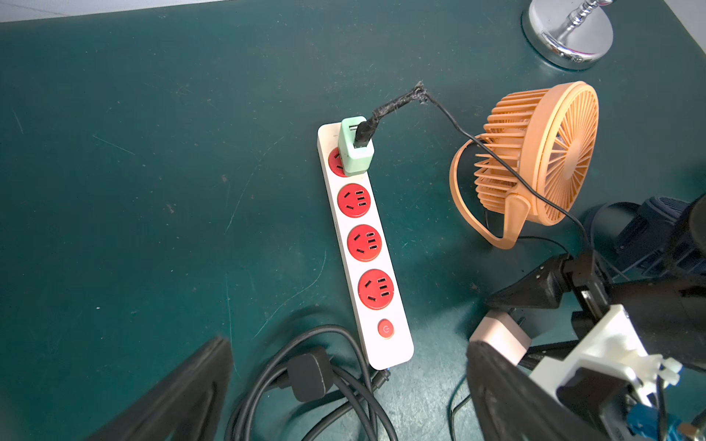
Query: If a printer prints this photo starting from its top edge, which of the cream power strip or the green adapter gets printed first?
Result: The green adapter.
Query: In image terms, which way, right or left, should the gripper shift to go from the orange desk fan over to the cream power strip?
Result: Left.
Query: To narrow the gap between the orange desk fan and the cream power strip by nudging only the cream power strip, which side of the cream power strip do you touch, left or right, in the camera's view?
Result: Left.
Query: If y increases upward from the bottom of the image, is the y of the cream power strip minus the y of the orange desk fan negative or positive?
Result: Negative.
